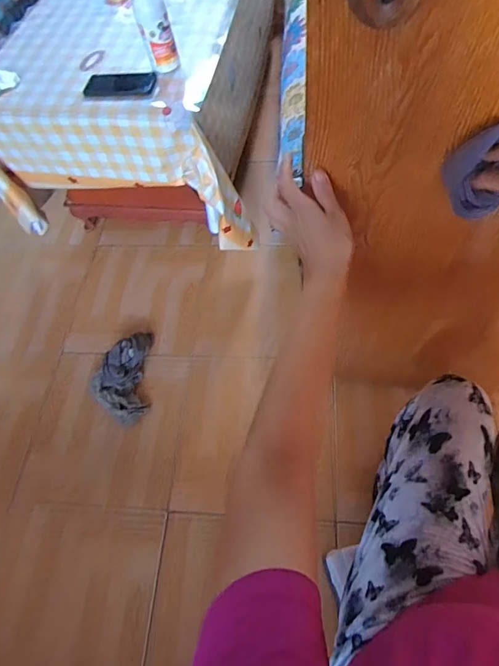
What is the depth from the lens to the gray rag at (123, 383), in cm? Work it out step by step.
Edge pixels: (134, 333), (128, 425)
Actual span across the view ≈ 25.4 cm
Span in pixels = √((134 − 128)² + (425 − 333)²) = 92 px
Focal length ≈ 400 px
Distance = focal length × actual span ÷ span in pixels = 400 × 25.4 ÷ 92 = 110.4 cm
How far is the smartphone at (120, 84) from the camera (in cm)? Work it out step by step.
Edge pixels: (84, 88), (156, 86)
Actual span across the view ≈ 16.8 cm
Span in pixels = √((156 − 84)² + (88 − 86)²) = 72 px
Distance = focal length × actual span ÷ span in pixels = 400 × 16.8 ÷ 72 = 93.3 cm
